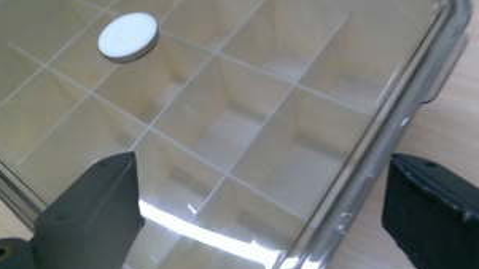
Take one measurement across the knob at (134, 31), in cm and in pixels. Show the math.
Physical size ≈ 3.4 cm
Opposite edges: (108, 58), (150, 16)
Size in the image = √((150 − 108)² + (58 − 16)²) = 59 px
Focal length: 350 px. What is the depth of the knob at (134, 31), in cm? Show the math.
Depth = focal length × physical size / size in the image = 350 × 3.4 / 59 = 20.2 cm
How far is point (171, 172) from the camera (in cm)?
23.1
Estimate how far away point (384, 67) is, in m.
0.220
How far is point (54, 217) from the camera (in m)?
0.065
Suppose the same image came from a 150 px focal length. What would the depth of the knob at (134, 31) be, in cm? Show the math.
Depth = focal length × physical size / size in the image = 150 × 3.4 / 59 = 8.6 cm
